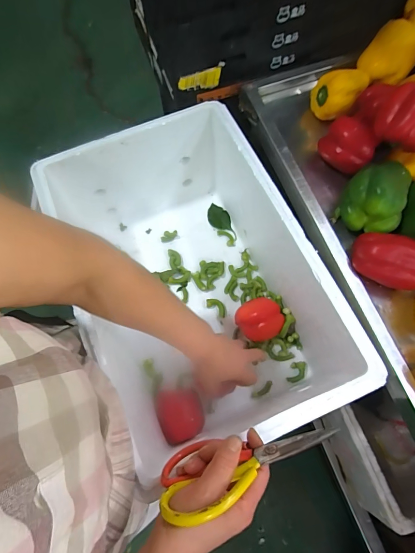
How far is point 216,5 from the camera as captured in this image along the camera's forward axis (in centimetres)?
45.2

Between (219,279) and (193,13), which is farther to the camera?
(219,279)

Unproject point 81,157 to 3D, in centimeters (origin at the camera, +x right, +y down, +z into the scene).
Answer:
(-21.3, -20.2, 54.1)

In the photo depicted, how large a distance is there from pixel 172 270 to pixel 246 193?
0.239 m

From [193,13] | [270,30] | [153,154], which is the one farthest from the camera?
[153,154]

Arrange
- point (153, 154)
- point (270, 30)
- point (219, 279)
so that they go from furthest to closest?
1. point (219, 279)
2. point (153, 154)
3. point (270, 30)

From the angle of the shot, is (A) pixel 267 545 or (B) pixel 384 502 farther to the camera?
(A) pixel 267 545

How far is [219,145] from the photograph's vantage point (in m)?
0.637

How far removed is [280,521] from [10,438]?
1133 mm

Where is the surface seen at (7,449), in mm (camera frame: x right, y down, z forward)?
(-97, 84, 155)

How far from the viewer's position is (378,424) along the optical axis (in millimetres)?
845

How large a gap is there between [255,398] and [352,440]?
28.7 centimetres

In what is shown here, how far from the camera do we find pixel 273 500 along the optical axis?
0.994 meters

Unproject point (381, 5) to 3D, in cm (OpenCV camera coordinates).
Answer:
(28.6, -44.6, 52.4)

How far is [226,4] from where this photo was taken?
0.454 m

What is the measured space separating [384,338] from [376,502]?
487 mm

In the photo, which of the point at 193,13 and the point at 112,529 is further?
the point at 193,13

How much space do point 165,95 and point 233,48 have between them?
0.268 meters

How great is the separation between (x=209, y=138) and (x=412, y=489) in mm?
880

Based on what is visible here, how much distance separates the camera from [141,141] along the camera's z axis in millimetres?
565

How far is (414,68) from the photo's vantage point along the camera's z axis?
0.531 m

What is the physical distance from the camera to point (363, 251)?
44.2cm

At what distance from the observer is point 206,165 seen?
68.2cm
